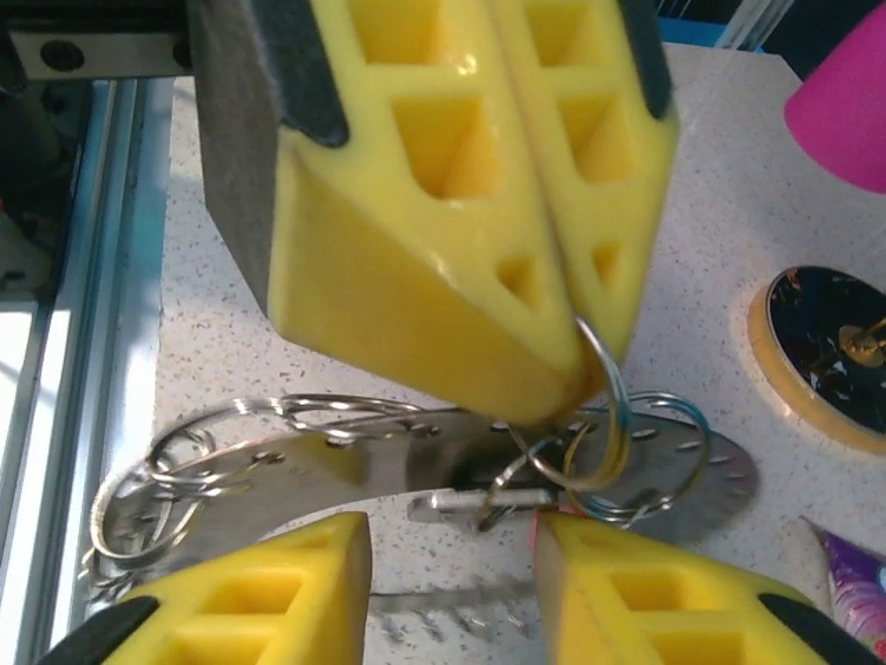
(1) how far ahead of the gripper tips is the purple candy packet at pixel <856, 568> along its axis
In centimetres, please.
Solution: Approx. 14.1 cm.
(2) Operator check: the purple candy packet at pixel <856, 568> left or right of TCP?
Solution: Right, that's it.
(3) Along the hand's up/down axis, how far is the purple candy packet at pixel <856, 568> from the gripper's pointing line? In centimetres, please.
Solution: Should be 17.2 cm down.
